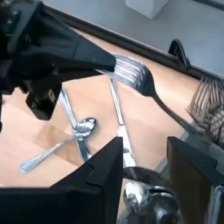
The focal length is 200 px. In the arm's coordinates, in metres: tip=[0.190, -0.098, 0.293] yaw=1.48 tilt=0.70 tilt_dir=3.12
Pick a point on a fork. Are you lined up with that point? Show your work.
Fork: pixel (130, 73)
Where the gripper would land, going straight down: (141, 172)
Error right in the image ≈ -0.011 m
Error up in the image ≈ 0.070 m
Image right, in the arm's axes = (cos(yaw), sin(yaw)) = (cos(1.48), sin(1.48)) = (0.091, 0.996)
Image up, in the arm's axes = (-sin(yaw), cos(yaw)) = (-0.996, 0.091)
Move = error right · image right + error up · image up = -0.011 · (0.091, 0.996) + 0.070 · (-0.996, 0.091) = (-0.071, -0.005) m
Goal = tip + move = (0.190, -0.098) + (-0.071, -0.005) = (0.119, -0.103) m
Distance to move = √((-0.071)² + (-0.005)²) = 0.071 m
Lined up (within 0.02 m)? 0.071 ≥ 0.02, so no
